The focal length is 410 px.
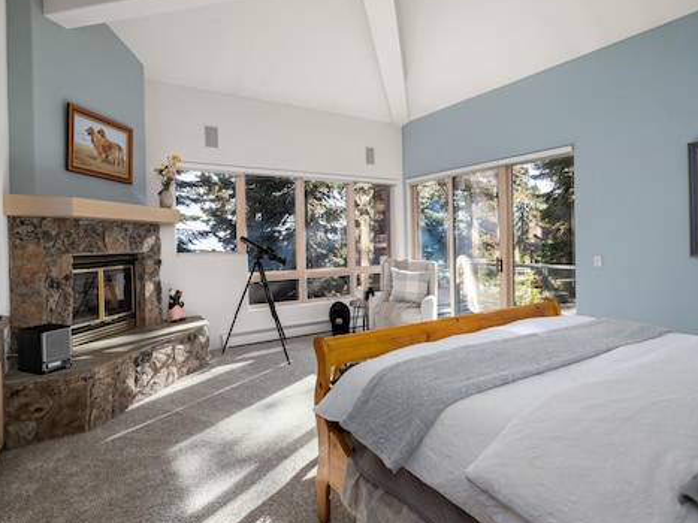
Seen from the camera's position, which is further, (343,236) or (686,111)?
(343,236)

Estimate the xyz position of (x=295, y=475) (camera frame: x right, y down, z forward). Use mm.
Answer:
(-283, 1100, 2153)

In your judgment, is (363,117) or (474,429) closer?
(474,429)

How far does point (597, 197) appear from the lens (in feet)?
12.6

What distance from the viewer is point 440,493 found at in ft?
4.13

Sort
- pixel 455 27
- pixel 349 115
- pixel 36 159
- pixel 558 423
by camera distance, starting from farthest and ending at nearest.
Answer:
pixel 349 115 → pixel 455 27 → pixel 36 159 → pixel 558 423

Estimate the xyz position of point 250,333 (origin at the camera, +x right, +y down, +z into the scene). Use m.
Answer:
(-1.15, 0.83, 4.75)

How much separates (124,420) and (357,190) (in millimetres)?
4005

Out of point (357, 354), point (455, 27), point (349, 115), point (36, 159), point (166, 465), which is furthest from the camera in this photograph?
point (349, 115)

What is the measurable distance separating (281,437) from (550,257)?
326 cm

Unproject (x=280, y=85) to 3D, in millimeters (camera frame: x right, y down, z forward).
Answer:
(-799, -2017, 4669)

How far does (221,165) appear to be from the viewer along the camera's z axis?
4.52 meters

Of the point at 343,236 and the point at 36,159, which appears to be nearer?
the point at 36,159

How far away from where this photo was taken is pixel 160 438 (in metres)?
2.52

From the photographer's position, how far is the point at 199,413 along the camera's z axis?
9.48 feet

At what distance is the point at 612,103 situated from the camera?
3.68m

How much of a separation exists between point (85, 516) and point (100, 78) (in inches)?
126

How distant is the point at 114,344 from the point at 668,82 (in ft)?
15.7

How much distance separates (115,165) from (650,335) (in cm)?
397

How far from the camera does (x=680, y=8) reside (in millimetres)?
3187

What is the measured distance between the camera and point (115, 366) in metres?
2.81

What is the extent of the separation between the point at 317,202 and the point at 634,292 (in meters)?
3.47

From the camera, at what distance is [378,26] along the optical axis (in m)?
3.91
